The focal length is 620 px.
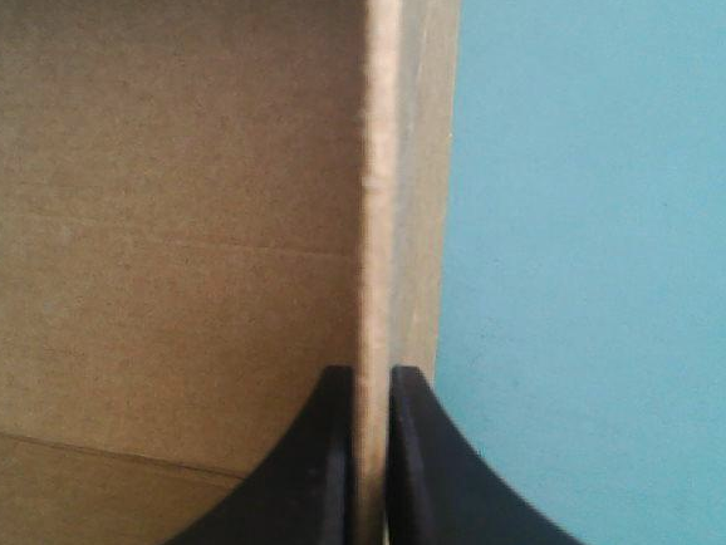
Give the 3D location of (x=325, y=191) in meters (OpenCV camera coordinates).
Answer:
(-0.011, -0.024, 0.185)

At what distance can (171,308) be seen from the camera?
0.193 meters

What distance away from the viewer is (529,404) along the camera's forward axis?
0.310m

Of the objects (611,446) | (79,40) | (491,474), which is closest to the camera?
(491,474)

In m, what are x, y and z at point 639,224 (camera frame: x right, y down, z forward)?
(0.143, -0.025, 0.321)

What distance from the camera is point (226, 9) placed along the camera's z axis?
175 mm

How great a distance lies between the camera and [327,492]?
0.255ft

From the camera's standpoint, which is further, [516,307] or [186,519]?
[516,307]

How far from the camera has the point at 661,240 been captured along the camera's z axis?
319 millimetres

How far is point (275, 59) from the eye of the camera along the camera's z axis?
0.582ft

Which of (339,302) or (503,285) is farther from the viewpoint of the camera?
(503,285)

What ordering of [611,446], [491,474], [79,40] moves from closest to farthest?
[491,474] → [79,40] → [611,446]

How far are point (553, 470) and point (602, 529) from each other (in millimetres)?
34

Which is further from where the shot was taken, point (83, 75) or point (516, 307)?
point (516, 307)

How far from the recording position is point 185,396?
0.655 ft

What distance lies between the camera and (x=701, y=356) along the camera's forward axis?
0.310m

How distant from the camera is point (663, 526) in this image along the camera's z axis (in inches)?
11.80

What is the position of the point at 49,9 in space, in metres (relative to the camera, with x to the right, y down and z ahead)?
(-0.089, -0.075, 0.176)

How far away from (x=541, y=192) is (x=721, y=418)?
13.9cm

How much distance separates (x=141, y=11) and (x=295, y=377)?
11.8 cm

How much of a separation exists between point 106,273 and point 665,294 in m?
0.262

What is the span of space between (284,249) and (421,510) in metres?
0.125

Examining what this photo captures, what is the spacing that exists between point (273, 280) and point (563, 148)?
20.2 cm
